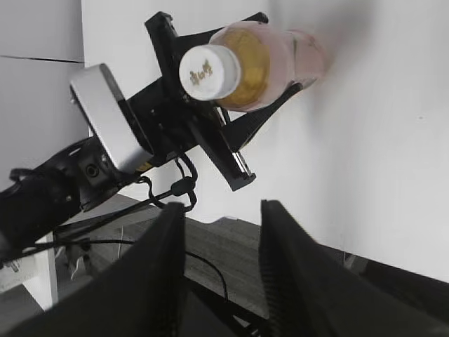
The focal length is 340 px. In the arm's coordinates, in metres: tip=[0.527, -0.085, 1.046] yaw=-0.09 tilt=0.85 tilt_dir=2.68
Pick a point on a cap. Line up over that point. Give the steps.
Cap: pixel (205, 72)
Spot straight below the gripper: (441, 151)
Gap right in the picture ≈ -0.068 m
Gap up in the picture ≈ 0.061 m
Picture right, in the arm's axes = (cos(yaw), sin(yaw)) = (cos(-0.09), sin(-0.09)) = (0.996, -0.090)
Picture up, in the arm's axes = (-sin(yaw), cos(yaw)) = (0.090, 0.996)
Move = gap right × picture right + gap up × picture up = -0.068 × (0.996, -0.090) + 0.061 × (0.090, 0.996) = (-0.062, 0.067) m
Target = tip + move = (0.527, -0.085) + (-0.062, 0.067) = (0.465, -0.018) m
Distance to move = √((-0.062)² + 0.067²) = 0.091 m
Lined up before the move (within 0.02 m)? 0.091 ≥ 0.02, so no
